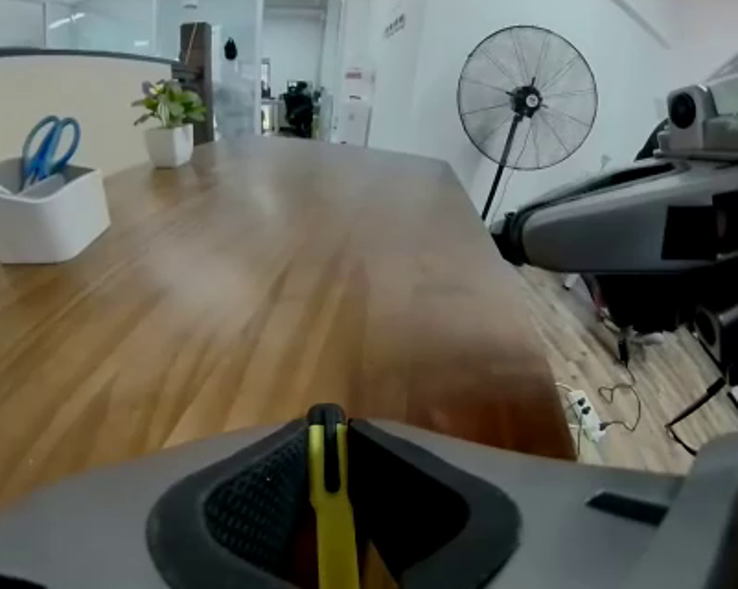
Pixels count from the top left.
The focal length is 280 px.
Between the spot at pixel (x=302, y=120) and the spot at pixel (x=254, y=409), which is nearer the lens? the spot at pixel (x=254, y=409)
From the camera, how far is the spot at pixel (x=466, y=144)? 164.1 centimeters
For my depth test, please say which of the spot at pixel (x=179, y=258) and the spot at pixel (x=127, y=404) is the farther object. the spot at pixel (x=179, y=258)
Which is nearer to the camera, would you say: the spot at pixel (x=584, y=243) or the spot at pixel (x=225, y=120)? the spot at pixel (x=584, y=243)
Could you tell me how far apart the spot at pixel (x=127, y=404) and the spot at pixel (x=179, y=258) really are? 12.8 centimeters
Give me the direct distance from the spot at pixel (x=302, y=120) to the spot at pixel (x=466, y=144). 377.1 centimeters
